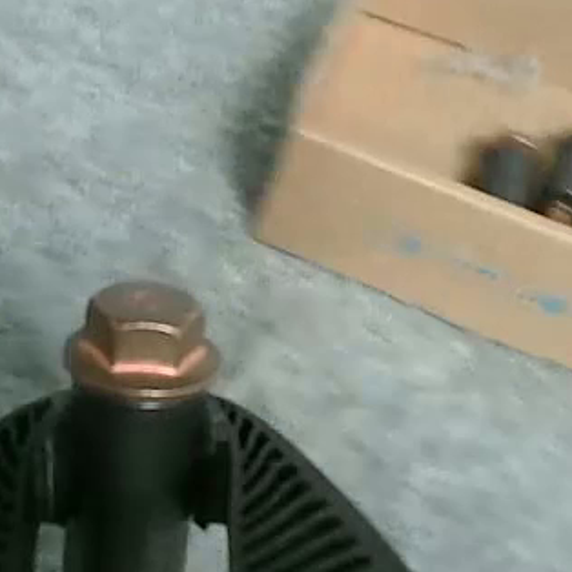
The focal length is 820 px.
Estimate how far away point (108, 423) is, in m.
0.109
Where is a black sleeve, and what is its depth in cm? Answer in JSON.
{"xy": [122, 496], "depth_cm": 11.3}
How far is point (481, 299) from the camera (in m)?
0.250
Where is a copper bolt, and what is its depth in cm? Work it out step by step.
Location: (141, 339)
Edge pixels: (70, 340), (208, 340)
Size in pixels = 208 - 70 = 138 px
Real size ~ 1.9 cm
Depth = focal length * real size / size in pixels = 820 * 1.9 / 138 = 11.3 cm
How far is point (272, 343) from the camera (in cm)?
24.7
